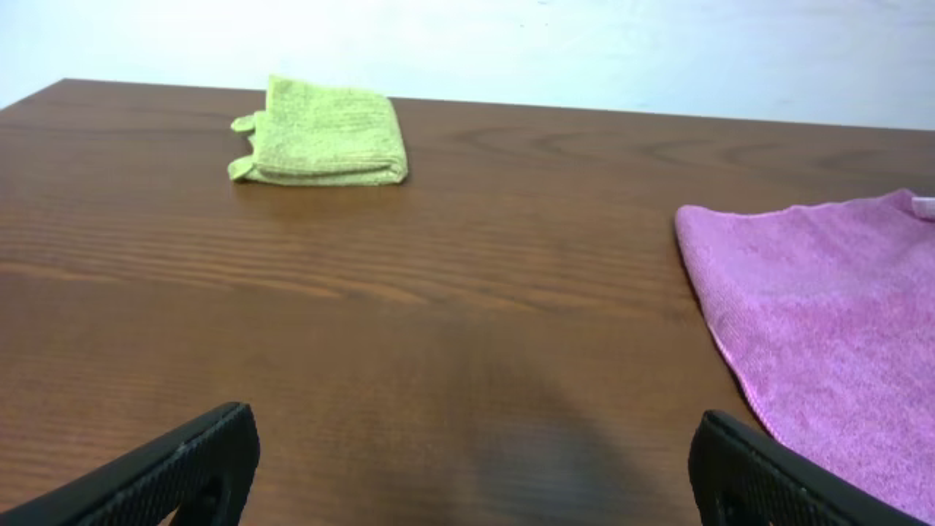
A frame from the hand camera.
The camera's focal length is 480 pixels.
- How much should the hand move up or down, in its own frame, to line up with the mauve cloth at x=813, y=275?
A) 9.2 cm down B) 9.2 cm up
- A) 9.2 cm down
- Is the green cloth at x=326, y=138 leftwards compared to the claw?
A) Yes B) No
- A) Yes
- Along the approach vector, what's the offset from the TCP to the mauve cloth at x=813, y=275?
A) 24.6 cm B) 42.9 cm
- A) 24.6 cm
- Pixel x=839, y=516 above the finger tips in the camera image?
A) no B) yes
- A) no
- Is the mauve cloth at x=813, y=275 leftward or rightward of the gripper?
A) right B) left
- A) right
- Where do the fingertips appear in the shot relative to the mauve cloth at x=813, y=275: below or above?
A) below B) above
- A) below
